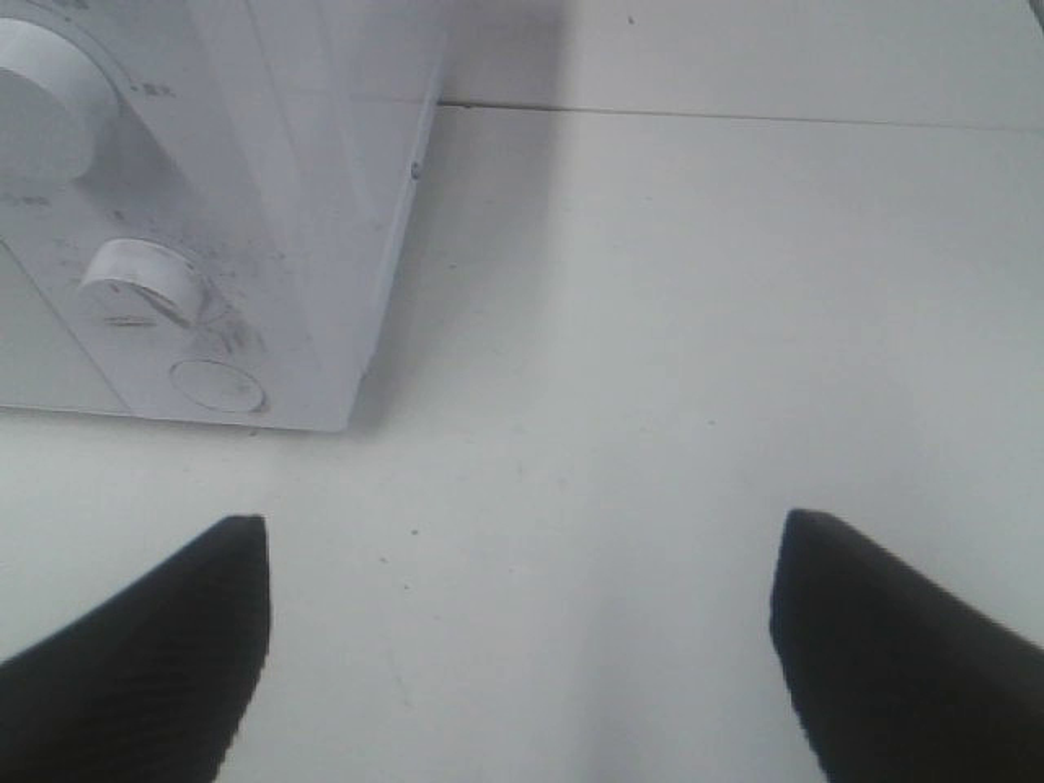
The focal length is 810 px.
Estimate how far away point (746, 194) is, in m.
0.45
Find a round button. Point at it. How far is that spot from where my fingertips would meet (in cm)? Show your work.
Where the fingertips would meet: at (522, 572), depth ~ 12.0 cm
Round button: at (59, 101), depth ~ 19.5 cm
Ahead = object depth - fingertip depth = 19.5 - 12.0 = 7.5 cm
Right of the fingertips ~ -10.9 cm
Down from the fingertips ~ -9.2 cm
Distance = sqrt(ahead**2 + right**2 + down**2) = sqrt(7.5**2 + (-10.9)**2 + (-9.2)**2) = 16.1 cm
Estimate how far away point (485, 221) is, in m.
0.44
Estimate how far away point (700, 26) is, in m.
0.56
